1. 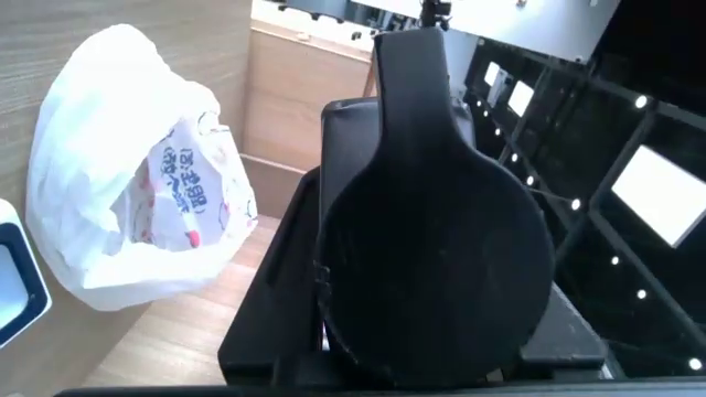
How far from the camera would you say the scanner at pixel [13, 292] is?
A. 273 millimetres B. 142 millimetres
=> A
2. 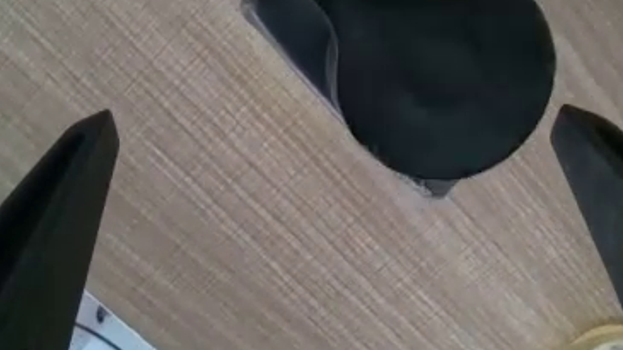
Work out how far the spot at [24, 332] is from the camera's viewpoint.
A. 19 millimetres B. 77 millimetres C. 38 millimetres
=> B
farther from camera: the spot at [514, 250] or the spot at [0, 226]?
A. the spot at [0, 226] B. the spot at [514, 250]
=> B
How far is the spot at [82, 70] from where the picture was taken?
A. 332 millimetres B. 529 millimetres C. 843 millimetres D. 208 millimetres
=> D
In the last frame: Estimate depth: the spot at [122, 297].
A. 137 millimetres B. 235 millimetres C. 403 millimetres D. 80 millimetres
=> B
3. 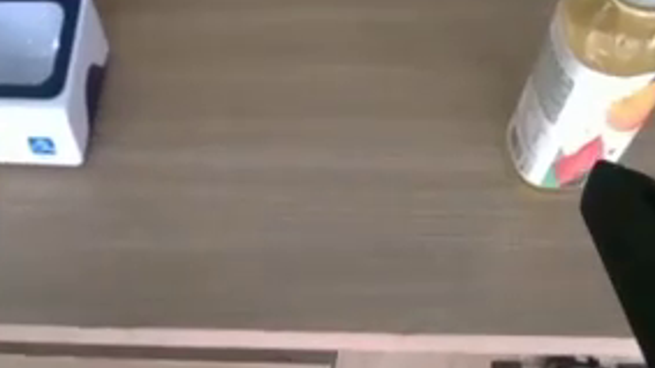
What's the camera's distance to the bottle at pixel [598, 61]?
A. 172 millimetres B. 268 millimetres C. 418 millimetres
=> C
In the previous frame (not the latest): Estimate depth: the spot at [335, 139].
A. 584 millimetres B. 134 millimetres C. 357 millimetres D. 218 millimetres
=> D
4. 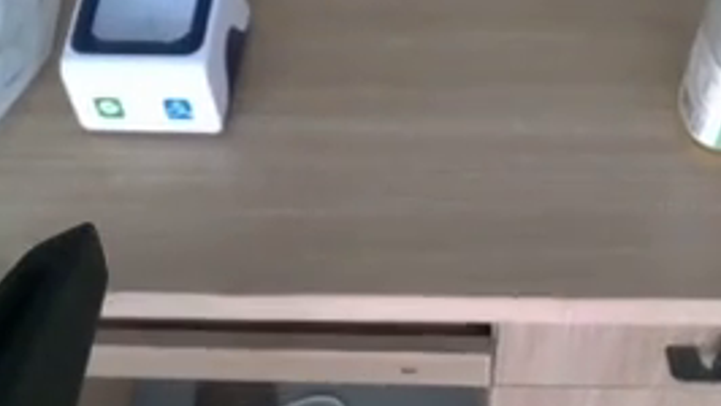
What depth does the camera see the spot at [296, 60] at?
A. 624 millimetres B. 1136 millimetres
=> A
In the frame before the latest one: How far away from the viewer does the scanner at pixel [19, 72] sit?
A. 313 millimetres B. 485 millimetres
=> B
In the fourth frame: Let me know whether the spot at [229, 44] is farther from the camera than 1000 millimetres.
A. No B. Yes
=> A
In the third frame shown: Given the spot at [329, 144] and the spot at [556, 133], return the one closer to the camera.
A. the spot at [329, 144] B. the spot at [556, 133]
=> B
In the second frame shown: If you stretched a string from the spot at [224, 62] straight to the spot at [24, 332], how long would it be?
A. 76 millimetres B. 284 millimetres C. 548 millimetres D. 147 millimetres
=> D
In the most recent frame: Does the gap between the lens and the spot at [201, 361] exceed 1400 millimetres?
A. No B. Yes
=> A
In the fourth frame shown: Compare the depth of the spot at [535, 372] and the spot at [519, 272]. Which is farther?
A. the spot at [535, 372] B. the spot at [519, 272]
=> A
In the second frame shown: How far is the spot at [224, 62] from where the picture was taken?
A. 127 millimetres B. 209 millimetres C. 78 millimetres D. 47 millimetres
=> B
